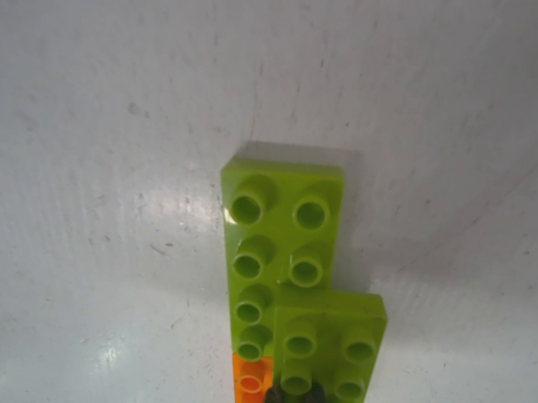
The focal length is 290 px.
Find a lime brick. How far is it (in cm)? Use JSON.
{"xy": [273, 217], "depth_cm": 7.8}
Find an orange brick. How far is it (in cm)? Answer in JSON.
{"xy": [248, 384], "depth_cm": 10.4}
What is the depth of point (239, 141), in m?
0.073
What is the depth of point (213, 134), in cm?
7.3
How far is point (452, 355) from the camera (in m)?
0.103
